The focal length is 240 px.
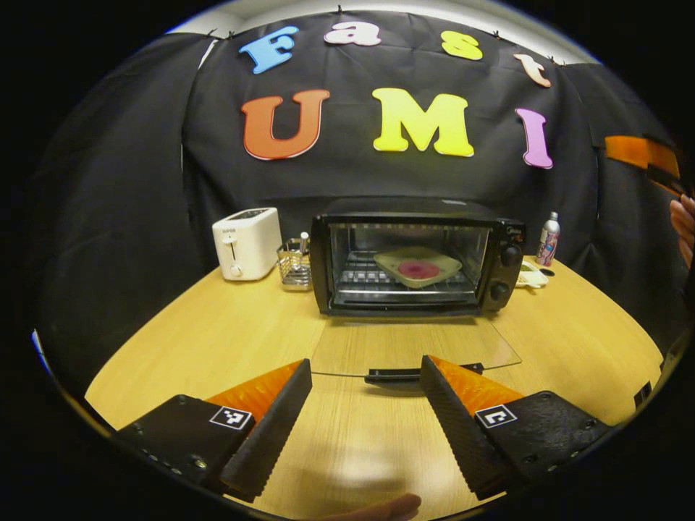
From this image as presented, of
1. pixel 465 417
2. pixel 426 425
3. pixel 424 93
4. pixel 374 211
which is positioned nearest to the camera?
pixel 465 417

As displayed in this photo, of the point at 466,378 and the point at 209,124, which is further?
the point at 209,124

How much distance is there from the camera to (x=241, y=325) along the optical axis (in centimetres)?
35.5

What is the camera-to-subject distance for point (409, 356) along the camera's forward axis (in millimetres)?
279

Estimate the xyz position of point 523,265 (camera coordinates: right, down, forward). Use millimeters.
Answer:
(467, 11, 490)

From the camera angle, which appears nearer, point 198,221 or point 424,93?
point 424,93

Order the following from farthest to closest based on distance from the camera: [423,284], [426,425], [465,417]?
[423,284] → [426,425] → [465,417]

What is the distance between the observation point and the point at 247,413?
0.225 ft

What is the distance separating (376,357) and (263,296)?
0.269 m

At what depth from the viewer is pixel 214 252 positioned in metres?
0.776

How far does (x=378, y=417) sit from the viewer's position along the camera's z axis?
192 millimetres

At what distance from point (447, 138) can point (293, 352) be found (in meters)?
0.738

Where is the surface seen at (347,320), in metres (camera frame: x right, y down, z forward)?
(0.000, 0.110, 0.366)

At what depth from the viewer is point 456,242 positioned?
1.449 ft

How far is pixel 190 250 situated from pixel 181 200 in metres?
0.206

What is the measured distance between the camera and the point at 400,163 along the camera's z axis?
23.93 inches

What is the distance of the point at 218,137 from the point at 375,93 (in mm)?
540

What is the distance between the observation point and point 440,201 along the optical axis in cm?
41.0

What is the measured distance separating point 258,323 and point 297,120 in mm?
657

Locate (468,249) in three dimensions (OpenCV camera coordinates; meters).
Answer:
(0.216, -0.024, 0.377)

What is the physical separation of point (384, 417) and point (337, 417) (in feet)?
0.168

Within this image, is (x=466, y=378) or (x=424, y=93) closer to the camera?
(x=466, y=378)

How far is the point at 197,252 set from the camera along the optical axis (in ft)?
2.401
